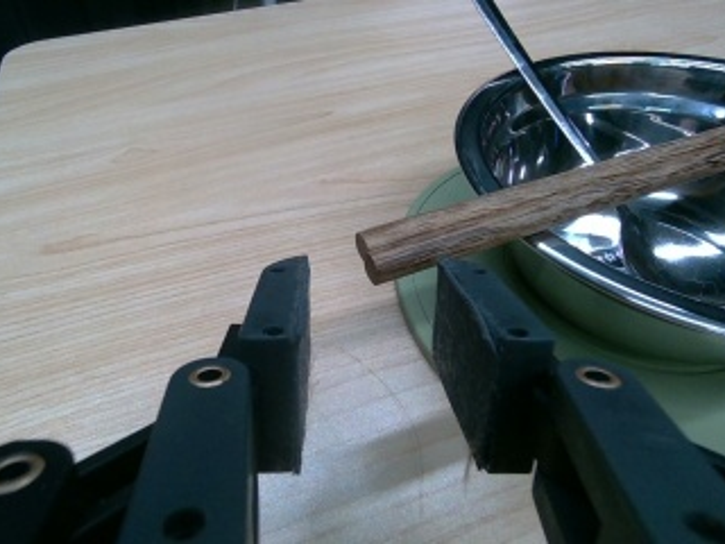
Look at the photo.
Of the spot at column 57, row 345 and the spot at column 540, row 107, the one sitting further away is the spot at column 540, row 107.
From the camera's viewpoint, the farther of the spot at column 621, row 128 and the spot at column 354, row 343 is the spot at column 621, row 128.
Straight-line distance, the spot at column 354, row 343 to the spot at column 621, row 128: 12.7 centimeters.
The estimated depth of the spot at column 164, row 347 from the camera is 15.4 centimeters.
